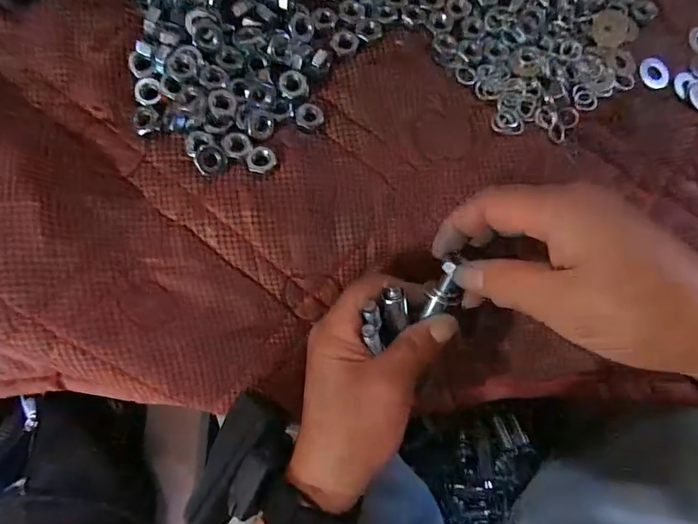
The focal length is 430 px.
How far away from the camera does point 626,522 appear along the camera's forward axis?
0.318 metres

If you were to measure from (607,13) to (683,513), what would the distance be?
0.338m

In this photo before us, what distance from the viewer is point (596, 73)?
274 millimetres

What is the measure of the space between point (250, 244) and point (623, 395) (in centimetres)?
30.3

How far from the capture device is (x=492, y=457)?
0.386m

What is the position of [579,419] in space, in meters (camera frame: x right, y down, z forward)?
(0.188, 0.128, 0.355)

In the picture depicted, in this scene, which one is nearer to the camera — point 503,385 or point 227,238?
point 227,238

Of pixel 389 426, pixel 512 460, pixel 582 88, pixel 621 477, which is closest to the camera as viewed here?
pixel 389 426

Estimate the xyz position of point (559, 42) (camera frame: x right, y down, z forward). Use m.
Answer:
(0.132, -0.138, 0.273)

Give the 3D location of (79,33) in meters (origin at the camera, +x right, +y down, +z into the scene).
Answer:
(-0.160, -0.135, 0.255)

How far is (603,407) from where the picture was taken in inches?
13.52

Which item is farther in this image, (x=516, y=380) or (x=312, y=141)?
(x=516, y=380)

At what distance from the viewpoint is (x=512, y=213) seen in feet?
0.626

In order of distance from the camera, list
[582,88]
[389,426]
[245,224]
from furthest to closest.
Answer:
[582,88]
[245,224]
[389,426]

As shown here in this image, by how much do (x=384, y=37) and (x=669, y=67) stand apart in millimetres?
187

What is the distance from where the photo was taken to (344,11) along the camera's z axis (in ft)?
0.887

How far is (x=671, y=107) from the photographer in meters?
0.282

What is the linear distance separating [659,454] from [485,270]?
22.8 cm

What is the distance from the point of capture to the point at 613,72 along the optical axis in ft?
0.903

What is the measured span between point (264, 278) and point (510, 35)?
0.217 metres

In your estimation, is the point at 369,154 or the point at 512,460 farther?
the point at 512,460

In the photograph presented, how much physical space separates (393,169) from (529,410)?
0.838 ft

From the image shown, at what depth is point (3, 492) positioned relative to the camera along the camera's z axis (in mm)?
380
